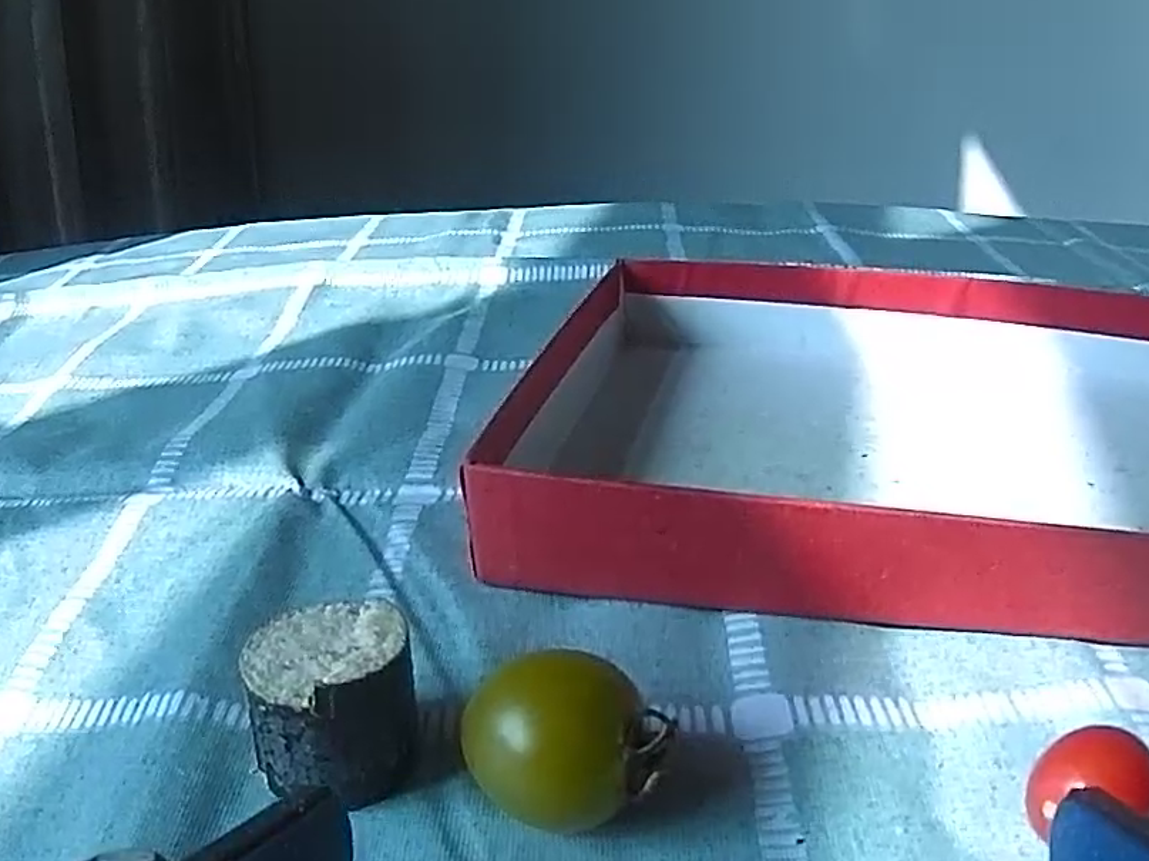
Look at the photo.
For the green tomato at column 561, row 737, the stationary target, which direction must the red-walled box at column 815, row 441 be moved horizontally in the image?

left

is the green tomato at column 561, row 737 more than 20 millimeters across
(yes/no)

yes

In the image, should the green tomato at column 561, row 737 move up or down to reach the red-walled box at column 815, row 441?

up

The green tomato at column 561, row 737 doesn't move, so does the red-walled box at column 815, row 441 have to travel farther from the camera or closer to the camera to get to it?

closer

